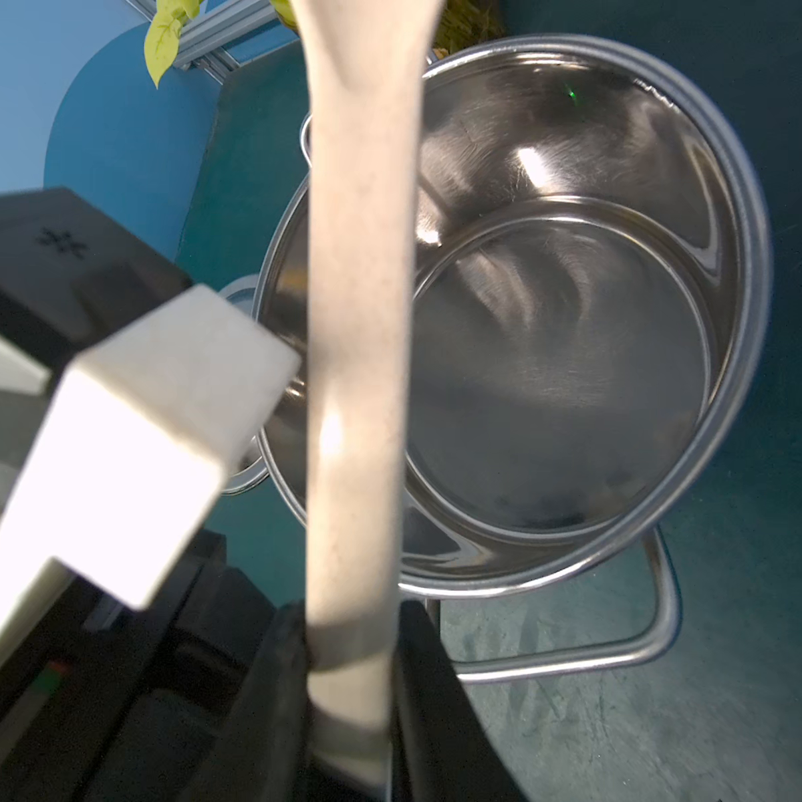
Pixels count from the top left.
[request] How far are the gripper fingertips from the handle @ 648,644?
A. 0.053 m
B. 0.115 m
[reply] B. 0.115 m
